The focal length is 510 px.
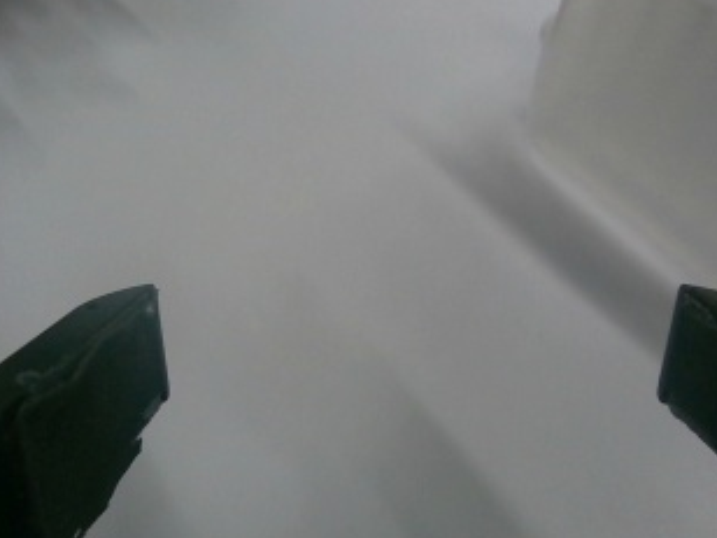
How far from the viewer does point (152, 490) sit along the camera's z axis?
15.1cm

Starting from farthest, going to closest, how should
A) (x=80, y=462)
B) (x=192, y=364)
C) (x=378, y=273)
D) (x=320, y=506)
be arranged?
(x=378, y=273) > (x=192, y=364) > (x=320, y=506) > (x=80, y=462)

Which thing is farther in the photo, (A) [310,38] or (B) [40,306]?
(A) [310,38]

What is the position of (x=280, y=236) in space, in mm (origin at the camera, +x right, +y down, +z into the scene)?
(-31, -13, 204)

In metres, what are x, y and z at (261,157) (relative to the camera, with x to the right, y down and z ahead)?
(-0.043, -0.050, 0.228)

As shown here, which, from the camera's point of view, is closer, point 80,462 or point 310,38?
point 80,462

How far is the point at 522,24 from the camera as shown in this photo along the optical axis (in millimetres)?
292

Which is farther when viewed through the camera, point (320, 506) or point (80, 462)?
point (320, 506)

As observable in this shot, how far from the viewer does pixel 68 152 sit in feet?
0.747

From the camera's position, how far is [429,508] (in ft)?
0.488

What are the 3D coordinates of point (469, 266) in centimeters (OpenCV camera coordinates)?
(4.3, -0.1, 19.7)

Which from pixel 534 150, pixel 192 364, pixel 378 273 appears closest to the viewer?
pixel 192 364

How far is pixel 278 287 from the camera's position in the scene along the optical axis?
0.191 m

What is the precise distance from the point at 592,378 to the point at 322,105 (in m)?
0.171

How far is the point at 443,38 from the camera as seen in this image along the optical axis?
283 mm

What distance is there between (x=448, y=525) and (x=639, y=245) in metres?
0.134

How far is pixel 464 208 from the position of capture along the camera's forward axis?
0.699 feet

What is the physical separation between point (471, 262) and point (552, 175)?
63mm

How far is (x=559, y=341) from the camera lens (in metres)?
0.179

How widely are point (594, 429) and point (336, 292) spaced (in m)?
0.099

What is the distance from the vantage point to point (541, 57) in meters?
0.274

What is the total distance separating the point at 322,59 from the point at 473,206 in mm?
122

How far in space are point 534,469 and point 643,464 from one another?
0.115 ft
